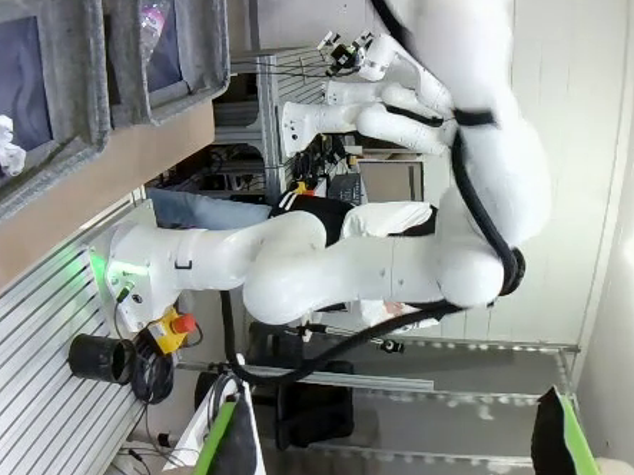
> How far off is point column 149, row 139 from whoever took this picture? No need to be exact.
0.8 m
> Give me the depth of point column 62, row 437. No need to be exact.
0.8 m
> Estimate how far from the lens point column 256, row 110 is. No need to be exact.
2.1 m
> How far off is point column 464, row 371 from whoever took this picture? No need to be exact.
4.1 m
